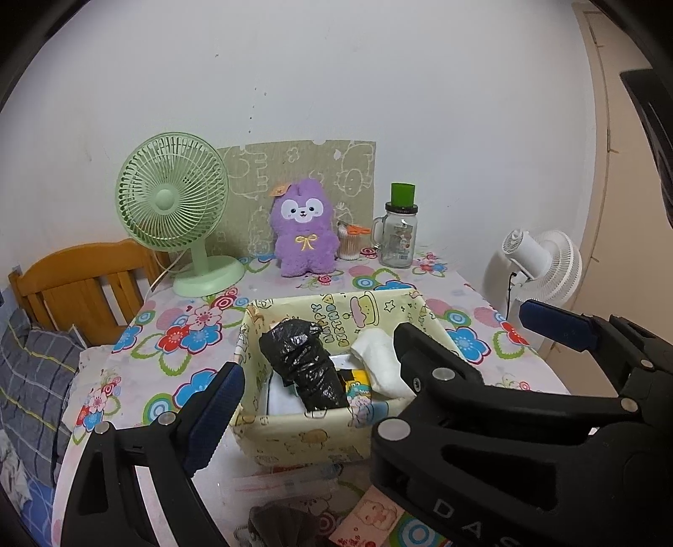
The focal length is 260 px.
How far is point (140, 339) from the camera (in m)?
0.350
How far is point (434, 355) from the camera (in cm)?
8.7
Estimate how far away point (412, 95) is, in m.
0.498
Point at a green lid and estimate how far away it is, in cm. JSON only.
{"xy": [400, 190], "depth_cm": 49.9}
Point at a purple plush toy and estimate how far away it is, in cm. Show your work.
Location: (307, 244)
Edges: (275, 233), (330, 223)
Size in pixels = √((330 - 275)² + (233 - 223)²) = 56 px
True size ≈ 12.0 cm
Distance = focal length × true size / size in pixels = 260 × 12.0 / 56 = 55.7 cm
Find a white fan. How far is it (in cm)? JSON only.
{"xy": [547, 259], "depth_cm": 59.2}
